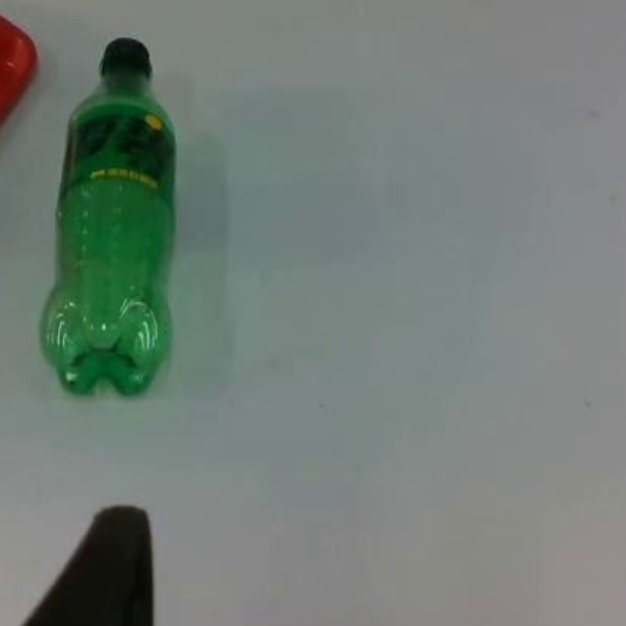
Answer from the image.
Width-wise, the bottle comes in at 6 cm.
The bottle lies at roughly 44 cm from the camera.
